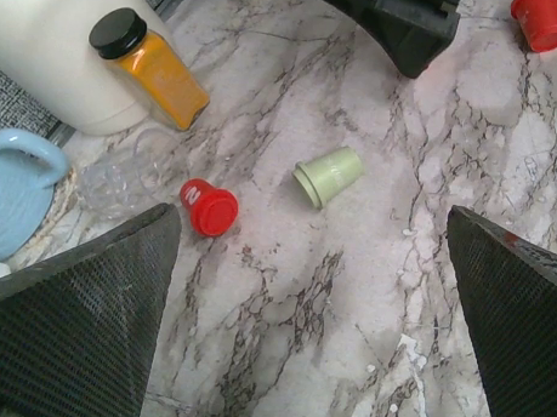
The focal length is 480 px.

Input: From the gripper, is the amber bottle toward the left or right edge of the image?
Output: left
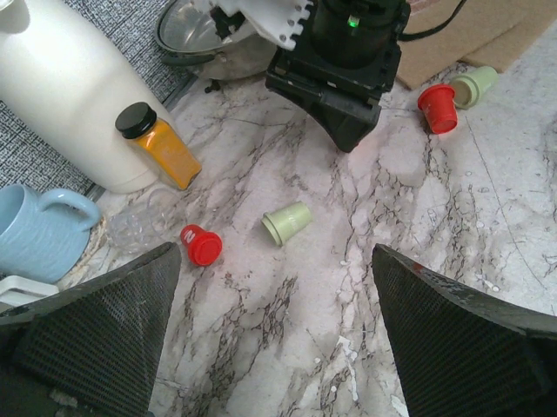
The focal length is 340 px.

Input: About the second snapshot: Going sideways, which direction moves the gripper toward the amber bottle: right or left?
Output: left
